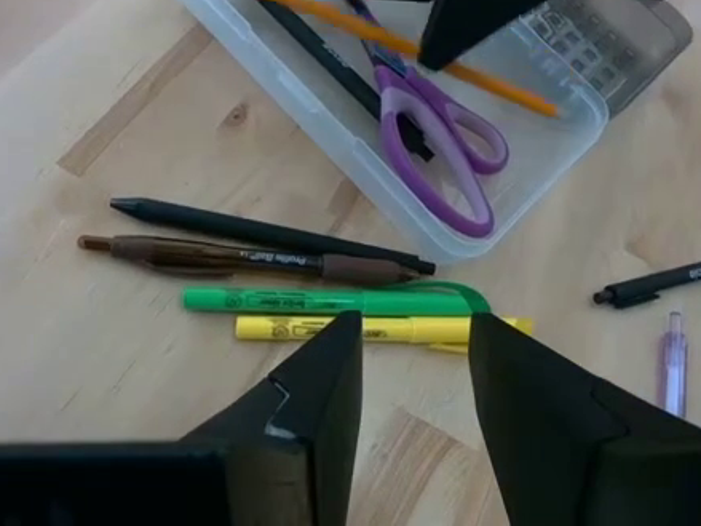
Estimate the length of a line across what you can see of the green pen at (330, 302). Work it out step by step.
True size: about 12.8 cm
Endpoints: (182, 301), (468, 303)
Size in the image = sqrt((468 - 182)^2 + (303 - 301)^2) = 286 px
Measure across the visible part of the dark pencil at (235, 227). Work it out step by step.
True size: about 14.8 cm
Endpoints: (110, 202), (434, 269)
Size in the image = sqrt((434 - 110)^2 + (269 - 202)^2) = 331 px
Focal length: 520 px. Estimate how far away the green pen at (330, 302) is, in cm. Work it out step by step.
Distance = focal length * true size / size in the image = 520 * 12.8 / 286 = 23.3 cm
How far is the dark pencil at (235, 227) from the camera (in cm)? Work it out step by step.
Distance = focal length * true size / size in the image = 520 * 14.8 / 331 = 23.3 cm
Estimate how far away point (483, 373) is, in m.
0.09
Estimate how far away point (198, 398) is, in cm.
20.5
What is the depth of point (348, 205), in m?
0.26
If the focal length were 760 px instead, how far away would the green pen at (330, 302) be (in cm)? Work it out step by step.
Distance = focal length * true size / size in the image = 760 * 12.8 / 286 = 34.0 cm
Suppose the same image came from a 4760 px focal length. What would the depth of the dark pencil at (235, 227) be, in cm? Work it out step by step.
Distance = focal length * true size / size in the image = 4760 * 14.8 / 331 = 212.8 cm
